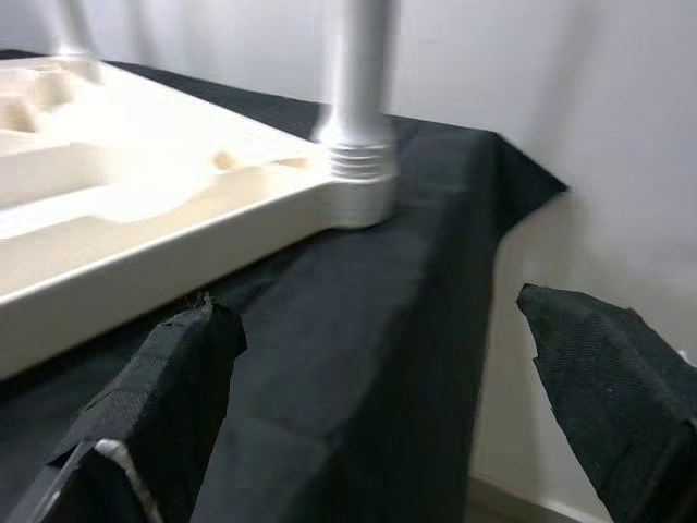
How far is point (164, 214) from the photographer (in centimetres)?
22.5

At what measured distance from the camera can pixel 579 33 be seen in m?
0.470

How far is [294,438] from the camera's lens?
6.61 inches

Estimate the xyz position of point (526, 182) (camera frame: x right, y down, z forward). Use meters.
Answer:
(0.210, -0.094, 0.536)

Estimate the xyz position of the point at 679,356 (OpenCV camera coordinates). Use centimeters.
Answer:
(5.1, 1.5, 6.9)

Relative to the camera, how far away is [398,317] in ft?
0.782

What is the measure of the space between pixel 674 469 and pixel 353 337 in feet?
0.541

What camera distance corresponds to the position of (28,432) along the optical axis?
0.532 ft

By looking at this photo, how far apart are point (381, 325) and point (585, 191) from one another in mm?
420

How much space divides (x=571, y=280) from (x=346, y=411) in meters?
0.502

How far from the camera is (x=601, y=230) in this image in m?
0.547

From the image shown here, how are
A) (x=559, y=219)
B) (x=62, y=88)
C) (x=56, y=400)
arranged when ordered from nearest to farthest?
(x=56, y=400) < (x=62, y=88) < (x=559, y=219)

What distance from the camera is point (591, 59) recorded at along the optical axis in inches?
18.72

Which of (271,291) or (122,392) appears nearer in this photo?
(122,392)

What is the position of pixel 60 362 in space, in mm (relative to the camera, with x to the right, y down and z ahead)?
(-123, 43, 187)

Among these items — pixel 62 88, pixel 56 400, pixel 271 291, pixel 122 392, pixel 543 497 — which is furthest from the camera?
pixel 543 497

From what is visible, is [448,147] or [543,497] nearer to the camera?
[448,147]

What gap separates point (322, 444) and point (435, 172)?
0.301 m

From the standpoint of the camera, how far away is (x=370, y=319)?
0.762 feet

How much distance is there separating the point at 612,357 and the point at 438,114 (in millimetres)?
536

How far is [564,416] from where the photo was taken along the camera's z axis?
85 mm
